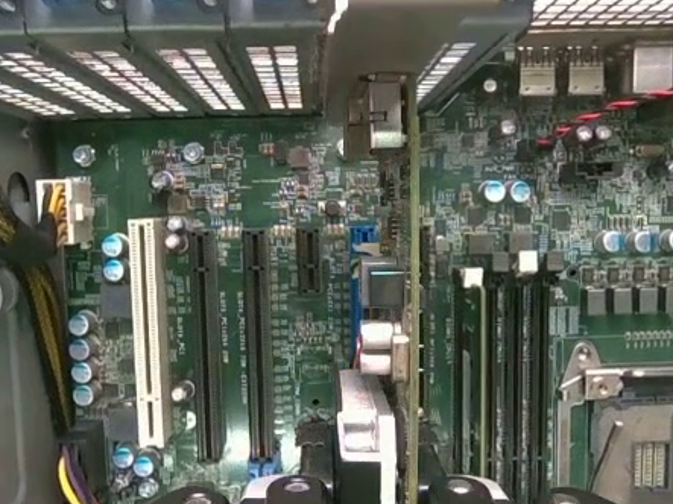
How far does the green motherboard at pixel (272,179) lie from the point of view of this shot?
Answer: 232 millimeters.
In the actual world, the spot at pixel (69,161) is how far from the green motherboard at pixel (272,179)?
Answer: 79 millimeters.
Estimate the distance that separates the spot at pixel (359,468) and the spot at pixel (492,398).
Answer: 131 millimeters.
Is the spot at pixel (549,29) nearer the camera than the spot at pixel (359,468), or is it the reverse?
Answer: The spot at pixel (359,468).
